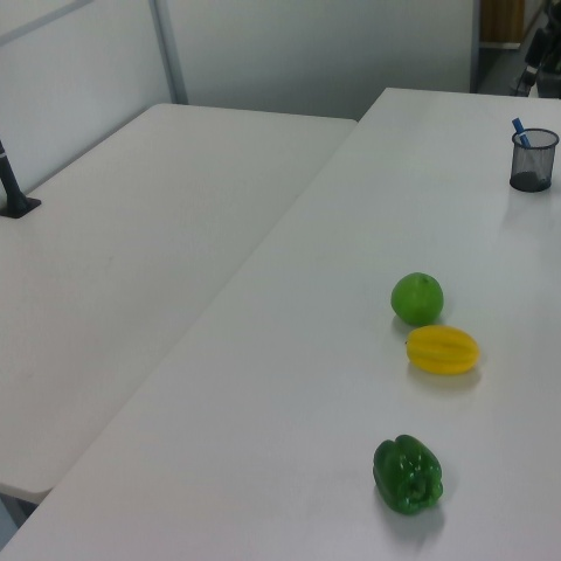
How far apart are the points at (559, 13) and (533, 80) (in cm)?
11.7
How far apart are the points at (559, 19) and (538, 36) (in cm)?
4.4
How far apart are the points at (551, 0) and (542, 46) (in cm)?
7.4
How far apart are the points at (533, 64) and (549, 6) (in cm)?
9.4
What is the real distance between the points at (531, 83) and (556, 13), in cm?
12.3
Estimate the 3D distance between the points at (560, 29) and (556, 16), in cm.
2.7
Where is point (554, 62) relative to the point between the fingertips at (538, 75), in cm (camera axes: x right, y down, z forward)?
3.4, -2.8, 1.5
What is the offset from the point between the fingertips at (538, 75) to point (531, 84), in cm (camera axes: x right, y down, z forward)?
-2.2, 2.7, -3.6
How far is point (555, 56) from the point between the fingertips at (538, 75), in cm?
5.0
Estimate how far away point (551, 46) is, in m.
1.211
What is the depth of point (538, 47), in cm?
118.2
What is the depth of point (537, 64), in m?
1.195
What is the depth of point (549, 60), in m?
1.300
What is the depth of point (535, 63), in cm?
119.5
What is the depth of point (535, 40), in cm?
117.9
